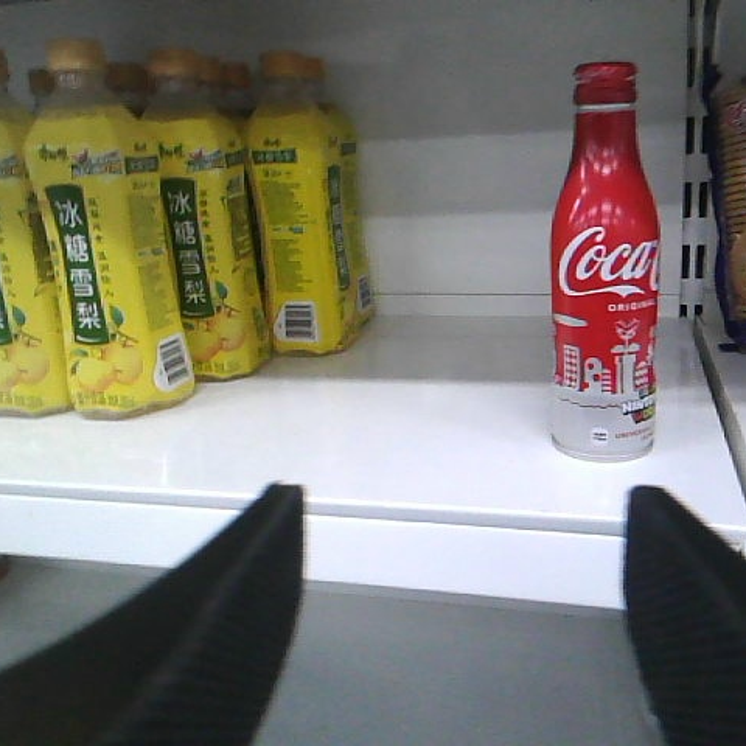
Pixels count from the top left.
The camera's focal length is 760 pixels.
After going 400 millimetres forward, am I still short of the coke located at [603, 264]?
no
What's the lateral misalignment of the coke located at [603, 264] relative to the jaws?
It's 0.064 metres right.
